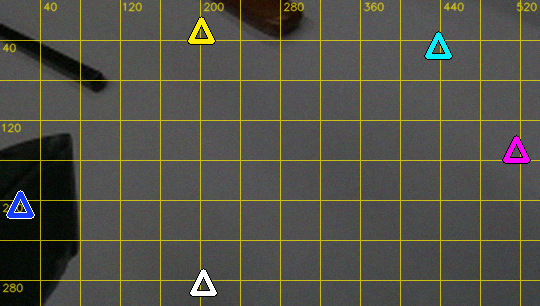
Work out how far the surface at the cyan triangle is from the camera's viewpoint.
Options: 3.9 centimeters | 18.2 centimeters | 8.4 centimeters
18.2 centimeters
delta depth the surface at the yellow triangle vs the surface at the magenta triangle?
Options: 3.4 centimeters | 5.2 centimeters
5.2 centimeters
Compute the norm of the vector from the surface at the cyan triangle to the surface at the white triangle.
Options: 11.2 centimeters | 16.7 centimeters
11.2 centimeters
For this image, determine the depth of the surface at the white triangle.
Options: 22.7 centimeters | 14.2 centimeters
14.2 centimeters
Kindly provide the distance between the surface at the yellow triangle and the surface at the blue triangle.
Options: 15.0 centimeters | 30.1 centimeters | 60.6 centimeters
15.0 centimeters
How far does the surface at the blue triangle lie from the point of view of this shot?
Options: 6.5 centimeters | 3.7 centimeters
6.5 centimeters
